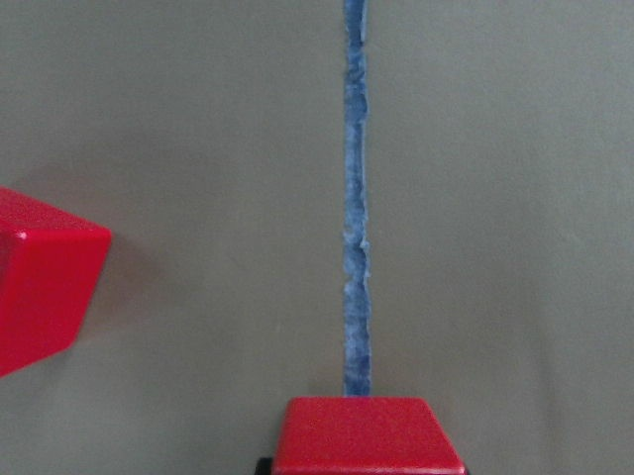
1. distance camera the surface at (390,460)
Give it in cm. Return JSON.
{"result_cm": 11.8}
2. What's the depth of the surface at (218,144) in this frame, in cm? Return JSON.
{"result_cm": 17.4}
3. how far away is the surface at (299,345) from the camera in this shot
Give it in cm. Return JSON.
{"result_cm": 17.3}
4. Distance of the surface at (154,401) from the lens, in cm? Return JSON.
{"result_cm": 17.8}
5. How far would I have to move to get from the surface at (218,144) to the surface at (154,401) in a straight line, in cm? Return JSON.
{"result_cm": 10.2}
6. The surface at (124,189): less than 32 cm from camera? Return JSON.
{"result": true}
